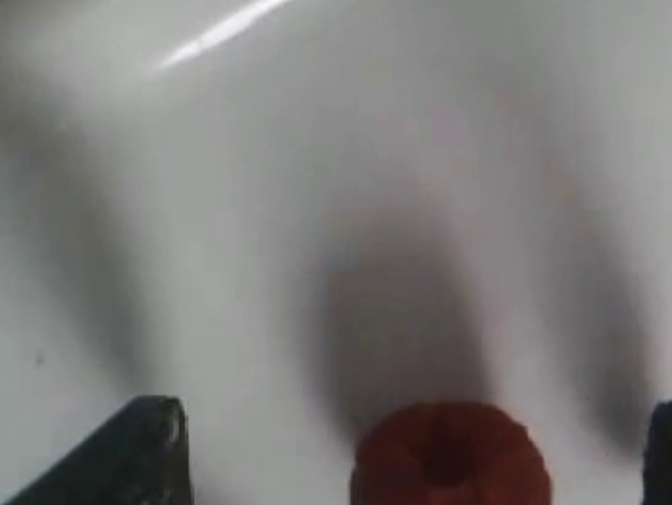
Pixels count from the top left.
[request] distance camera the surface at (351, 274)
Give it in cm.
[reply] Roughly 13.0 centimetres
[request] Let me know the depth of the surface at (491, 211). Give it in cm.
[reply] Roughly 12.6 centimetres
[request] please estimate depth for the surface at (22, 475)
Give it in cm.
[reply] Roughly 14.2 centimetres
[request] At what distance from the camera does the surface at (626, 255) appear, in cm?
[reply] Roughly 12.5 centimetres
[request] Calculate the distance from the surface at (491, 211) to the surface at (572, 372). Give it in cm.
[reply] Roughly 2.5 centimetres
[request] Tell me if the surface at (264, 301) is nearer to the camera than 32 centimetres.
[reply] Yes
